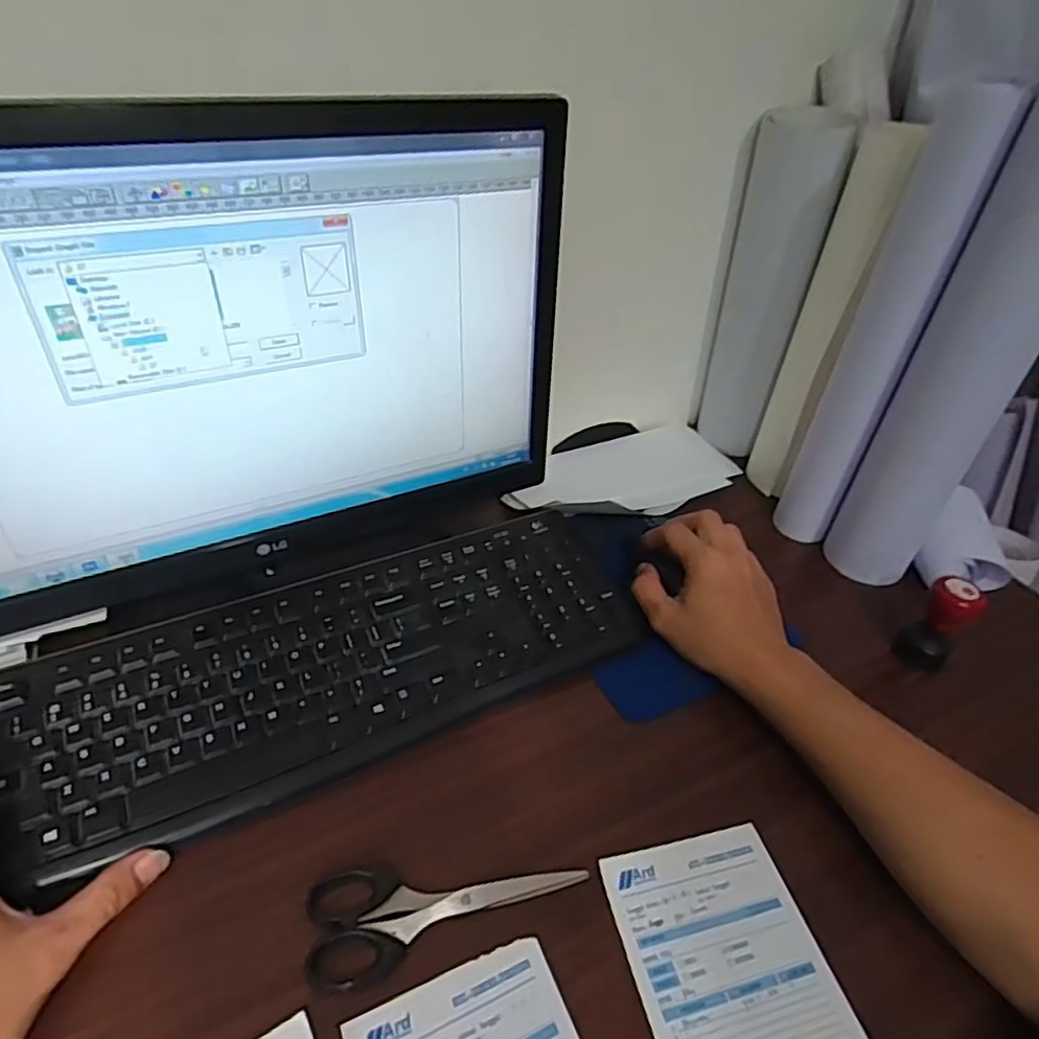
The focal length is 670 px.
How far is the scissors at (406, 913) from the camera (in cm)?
37.1
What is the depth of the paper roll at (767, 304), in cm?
64.3
